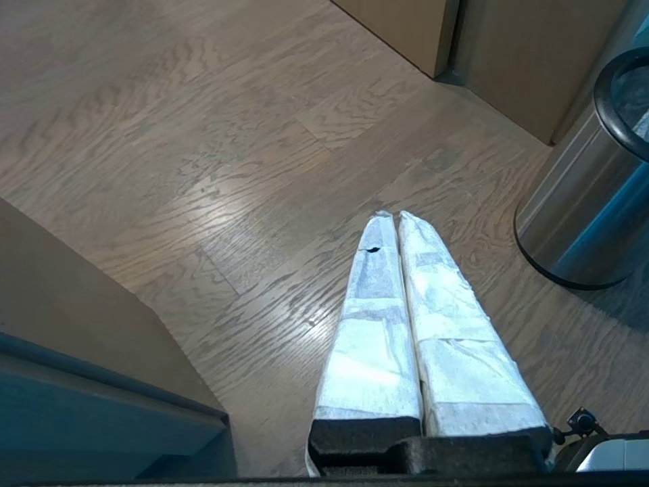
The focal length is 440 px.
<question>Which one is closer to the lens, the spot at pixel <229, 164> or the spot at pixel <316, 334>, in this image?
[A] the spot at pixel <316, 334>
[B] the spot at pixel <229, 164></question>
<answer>[A] the spot at pixel <316, 334></answer>
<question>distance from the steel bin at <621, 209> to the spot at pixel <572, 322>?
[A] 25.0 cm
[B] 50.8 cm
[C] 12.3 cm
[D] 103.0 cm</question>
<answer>[A] 25.0 cm</answer>
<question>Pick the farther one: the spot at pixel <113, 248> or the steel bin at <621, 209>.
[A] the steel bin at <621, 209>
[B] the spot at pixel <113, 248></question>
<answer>[B] the spot at pixel <113, 248></answer>
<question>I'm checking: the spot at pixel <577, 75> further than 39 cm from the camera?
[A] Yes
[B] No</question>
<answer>[A] Yes</answer>
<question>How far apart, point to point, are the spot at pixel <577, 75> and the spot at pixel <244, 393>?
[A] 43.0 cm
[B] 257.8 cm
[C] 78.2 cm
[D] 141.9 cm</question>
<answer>[C] 78.2 cm</answer>
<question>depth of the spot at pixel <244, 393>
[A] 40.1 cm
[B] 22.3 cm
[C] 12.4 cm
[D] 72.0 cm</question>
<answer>[D] 72.0 cm</answer>
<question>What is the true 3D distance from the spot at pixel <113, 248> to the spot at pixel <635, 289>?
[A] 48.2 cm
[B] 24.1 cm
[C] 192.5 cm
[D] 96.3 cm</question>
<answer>[D] 96.3 cm</answer>
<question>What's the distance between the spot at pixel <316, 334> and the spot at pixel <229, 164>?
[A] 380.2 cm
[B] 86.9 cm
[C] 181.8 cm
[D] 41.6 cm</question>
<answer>[D] 41.6 cm</answer>
